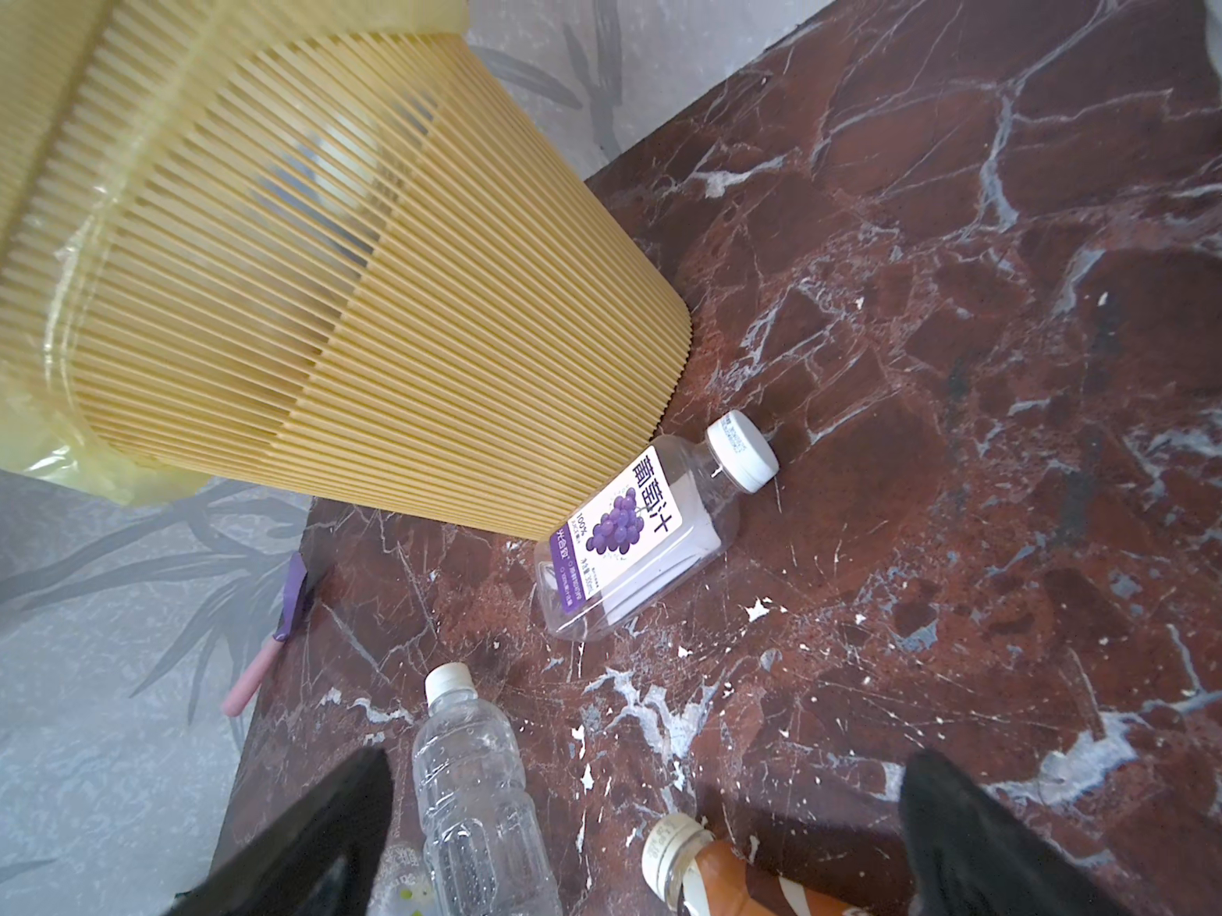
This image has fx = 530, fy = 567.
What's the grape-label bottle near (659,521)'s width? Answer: roughly 6.9 cm
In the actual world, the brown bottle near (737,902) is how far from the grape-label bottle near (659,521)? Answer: Roughly 15.5 cm.
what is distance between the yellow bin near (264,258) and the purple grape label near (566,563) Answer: Approximately 20.0 cm.
